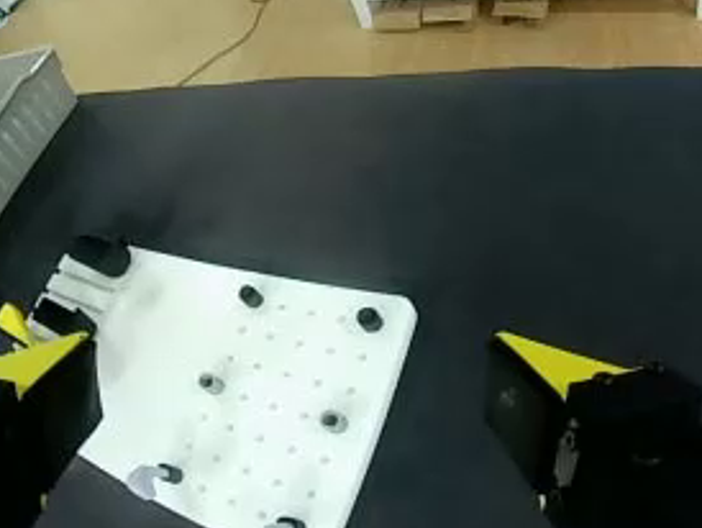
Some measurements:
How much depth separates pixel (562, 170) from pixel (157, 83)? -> around 1693 mm
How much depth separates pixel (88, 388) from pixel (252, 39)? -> around 1850 mm
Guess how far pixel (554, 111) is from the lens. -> around 342 mm
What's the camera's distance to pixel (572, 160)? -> around 318 mm
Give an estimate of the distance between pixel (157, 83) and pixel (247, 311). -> around 1971 mm
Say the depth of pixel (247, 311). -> around 334 mm
